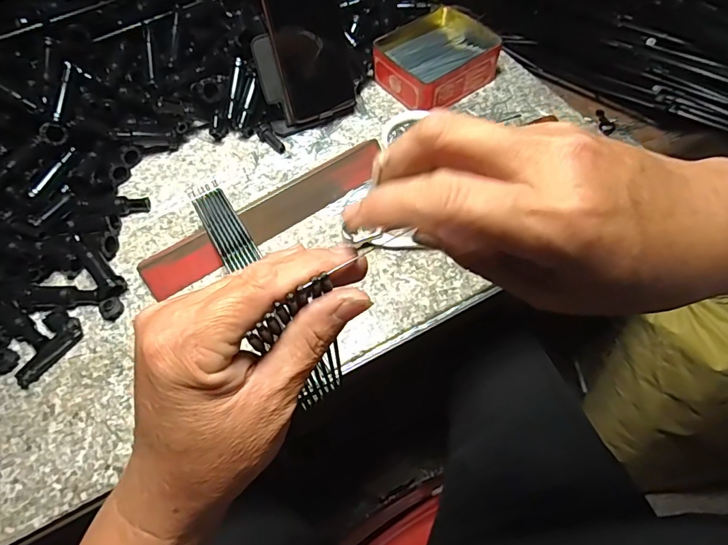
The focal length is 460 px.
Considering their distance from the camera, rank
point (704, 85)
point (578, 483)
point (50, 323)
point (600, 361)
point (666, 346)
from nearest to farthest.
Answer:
point (50, 323) → point (578, 483) → point (704, 85) → point (666, 346) → point (600, 361)

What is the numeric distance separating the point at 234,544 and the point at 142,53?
20.29 inches

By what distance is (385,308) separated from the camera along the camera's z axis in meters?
0.409

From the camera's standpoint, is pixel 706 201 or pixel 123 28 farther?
pixel 123 28

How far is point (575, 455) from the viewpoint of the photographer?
47.0 centimetres

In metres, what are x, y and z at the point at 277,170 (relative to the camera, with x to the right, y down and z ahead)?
(-0.094, -0.110, 0.492)

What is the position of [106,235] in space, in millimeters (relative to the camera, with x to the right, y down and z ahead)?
(-243, -35, 428)

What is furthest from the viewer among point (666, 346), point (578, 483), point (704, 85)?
point (666, 346)

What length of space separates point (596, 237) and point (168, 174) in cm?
46.0

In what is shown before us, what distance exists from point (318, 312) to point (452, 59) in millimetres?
481

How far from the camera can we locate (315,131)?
52.3cm

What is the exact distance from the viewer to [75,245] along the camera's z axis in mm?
416

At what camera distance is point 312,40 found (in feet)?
2.762

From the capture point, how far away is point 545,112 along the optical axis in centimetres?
53.0

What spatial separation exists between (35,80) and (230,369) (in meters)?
0.493

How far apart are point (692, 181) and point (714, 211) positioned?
1.3 centimetres

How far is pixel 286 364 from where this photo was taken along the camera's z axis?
17.7 cm

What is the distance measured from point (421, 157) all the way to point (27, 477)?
1.249 feet

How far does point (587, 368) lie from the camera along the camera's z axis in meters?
0.843

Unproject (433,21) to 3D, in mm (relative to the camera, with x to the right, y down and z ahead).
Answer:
(86, -314, 567)

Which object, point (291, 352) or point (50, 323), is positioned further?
point (50, 323)

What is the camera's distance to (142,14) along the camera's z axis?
48.4 centimetres
